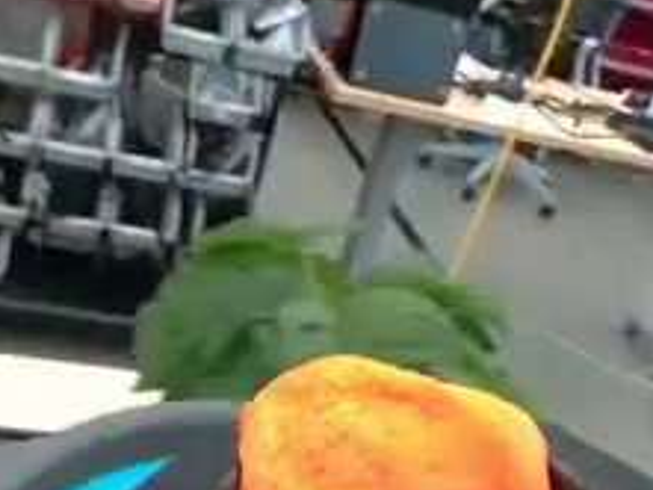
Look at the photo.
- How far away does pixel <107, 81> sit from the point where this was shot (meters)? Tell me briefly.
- Depth: 2.05 m.
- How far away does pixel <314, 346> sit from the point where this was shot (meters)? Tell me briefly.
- Depth: 0.40 m.
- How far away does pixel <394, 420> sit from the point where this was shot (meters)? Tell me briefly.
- Depth: 0.10 m.
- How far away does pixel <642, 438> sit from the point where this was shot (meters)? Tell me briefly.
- Depth: 2.69 m.
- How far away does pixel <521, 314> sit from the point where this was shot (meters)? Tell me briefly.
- Depth: 3.21 m.
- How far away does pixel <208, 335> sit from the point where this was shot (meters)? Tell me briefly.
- Depth: 0.43 m.
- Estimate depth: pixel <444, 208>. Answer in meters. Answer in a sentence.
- That's 3.90 m.
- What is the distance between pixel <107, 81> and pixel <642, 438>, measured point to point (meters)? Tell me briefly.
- Approximately 1.75 m.
